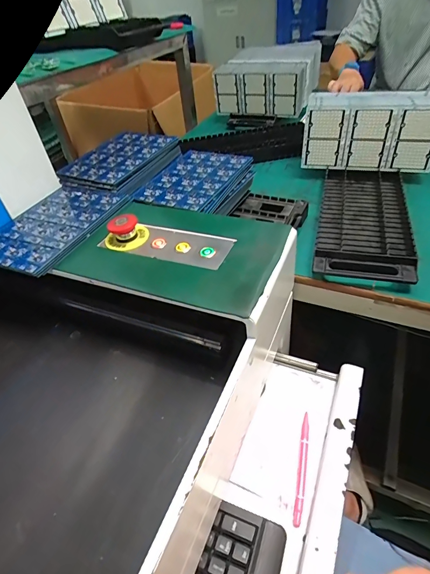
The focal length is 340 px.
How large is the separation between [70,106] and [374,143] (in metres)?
1.171

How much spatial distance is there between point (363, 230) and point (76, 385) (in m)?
0.499

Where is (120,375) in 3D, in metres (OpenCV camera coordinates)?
(-0.116, 0.108, 0.417)

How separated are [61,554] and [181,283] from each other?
262 mm

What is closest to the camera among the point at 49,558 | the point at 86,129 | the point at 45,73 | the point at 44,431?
the point at 49,558

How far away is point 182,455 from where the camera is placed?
1.091 ft

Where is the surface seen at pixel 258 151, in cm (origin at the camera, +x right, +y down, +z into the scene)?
(10.4, -32.5, 81.4)

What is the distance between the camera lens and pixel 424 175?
67.6 centimetres

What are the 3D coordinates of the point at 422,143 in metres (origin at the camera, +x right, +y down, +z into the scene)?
(0.393, -0.271, 0.643)

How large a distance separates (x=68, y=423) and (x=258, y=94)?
971 mm

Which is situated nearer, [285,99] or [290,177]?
[290,177]

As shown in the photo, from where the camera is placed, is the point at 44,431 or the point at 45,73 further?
the point at 45,73

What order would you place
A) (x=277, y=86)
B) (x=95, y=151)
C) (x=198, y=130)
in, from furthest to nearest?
(x=198, y=130) → (x=277, y=86) → (x=95, y=151)

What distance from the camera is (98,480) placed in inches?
12.76

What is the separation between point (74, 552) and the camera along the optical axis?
28.5 centimetres

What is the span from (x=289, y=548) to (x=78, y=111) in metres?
1.480

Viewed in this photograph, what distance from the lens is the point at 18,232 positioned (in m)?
0.479

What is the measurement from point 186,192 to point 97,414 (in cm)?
35.3

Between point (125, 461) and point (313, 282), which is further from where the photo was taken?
point (313, 282)

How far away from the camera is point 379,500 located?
877 mm

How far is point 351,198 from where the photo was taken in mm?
659

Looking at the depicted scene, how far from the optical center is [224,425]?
46.2cm

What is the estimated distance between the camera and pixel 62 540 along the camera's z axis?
0.293 m
